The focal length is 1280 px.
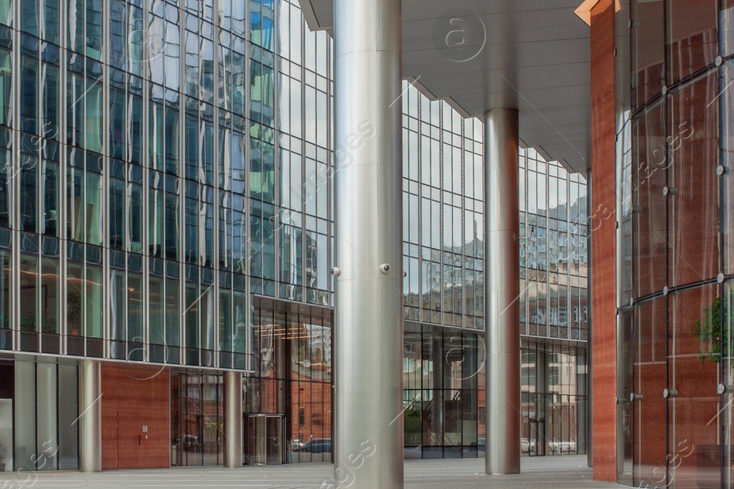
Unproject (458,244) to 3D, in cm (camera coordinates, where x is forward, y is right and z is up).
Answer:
(6469, 460, 1)

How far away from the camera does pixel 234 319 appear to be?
45.9 metres

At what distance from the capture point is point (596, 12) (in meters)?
25.8

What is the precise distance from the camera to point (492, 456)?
31347 mm

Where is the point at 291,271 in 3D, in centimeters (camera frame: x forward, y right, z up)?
(5018, -298, -106)

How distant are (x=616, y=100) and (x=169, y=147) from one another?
819 inches

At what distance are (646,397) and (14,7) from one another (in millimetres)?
21952

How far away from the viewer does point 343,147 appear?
53.5 feet

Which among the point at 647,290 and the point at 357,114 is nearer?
the point at 357,114

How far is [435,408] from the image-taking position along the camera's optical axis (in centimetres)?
6615

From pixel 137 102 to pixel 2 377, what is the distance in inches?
377

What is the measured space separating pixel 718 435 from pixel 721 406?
49 cm

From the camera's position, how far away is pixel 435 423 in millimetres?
65739

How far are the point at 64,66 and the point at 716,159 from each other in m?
23.5

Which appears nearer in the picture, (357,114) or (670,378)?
(357,114)

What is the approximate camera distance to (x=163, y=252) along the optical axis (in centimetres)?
4144

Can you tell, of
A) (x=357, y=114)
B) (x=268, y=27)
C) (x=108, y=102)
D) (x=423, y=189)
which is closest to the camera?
(x=357, y=114)

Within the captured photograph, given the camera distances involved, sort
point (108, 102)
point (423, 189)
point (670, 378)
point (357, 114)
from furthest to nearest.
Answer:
1. point (423, 189)
2. point (108, 102)
3. point (670, 378)
4. point (357, 114)

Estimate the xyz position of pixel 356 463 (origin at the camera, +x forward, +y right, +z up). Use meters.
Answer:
(16.23, -0.14, -2.76)

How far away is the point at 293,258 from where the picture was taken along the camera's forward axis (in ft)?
165

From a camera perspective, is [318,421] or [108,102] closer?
[108,102]

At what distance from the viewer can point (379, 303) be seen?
53.3 ft

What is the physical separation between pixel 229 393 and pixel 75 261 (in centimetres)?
1126
